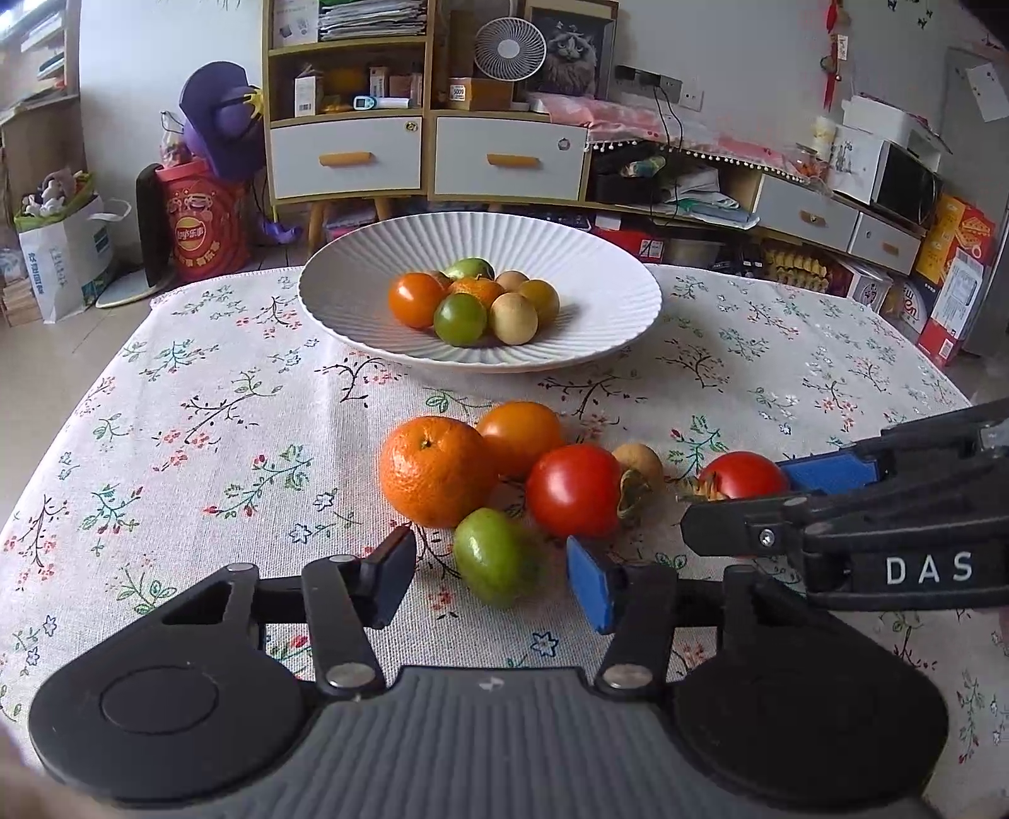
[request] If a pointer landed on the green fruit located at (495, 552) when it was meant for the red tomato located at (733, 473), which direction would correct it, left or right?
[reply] Right
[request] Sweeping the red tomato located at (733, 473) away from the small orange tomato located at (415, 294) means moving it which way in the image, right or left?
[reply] Right
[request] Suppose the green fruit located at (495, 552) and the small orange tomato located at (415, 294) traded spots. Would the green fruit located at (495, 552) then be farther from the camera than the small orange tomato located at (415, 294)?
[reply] Yes
